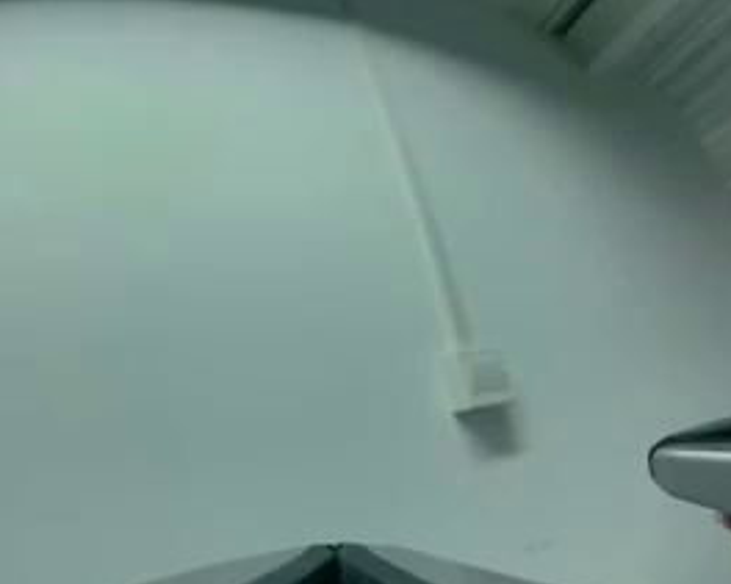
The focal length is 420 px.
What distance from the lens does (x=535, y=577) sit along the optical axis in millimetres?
508

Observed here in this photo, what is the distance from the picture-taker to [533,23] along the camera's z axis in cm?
145.0

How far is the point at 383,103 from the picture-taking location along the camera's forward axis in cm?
81.9

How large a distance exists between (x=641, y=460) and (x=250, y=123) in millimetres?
948

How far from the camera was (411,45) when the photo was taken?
0.975 metres

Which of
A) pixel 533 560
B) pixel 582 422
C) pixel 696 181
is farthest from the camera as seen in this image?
pixel 696 181

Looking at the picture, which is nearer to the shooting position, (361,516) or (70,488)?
(70,488)

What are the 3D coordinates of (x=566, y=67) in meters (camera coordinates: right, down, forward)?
(0.711, -0.813, 1.359)

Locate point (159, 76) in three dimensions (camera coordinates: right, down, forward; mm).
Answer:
(-345, -378, 641)

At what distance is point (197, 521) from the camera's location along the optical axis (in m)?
0.389

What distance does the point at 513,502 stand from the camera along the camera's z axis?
0.550 metres

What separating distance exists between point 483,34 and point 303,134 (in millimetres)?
855

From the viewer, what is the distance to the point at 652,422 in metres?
0.754

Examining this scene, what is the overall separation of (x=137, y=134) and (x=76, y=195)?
0.139 m

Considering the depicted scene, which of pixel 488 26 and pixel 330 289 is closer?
pixel 330 289

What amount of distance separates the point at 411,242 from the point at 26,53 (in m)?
0.751

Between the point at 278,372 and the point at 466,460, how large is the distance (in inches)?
11.43

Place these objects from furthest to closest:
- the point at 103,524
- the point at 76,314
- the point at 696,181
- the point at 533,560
the point at 696,181, the point at 533,560, the point at 76,314, the point at 103,524

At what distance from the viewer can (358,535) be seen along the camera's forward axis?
44.4cm

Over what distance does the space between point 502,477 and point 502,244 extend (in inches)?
16.59

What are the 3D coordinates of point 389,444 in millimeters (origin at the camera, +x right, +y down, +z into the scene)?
(32, 196, 514)

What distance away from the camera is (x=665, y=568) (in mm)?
611
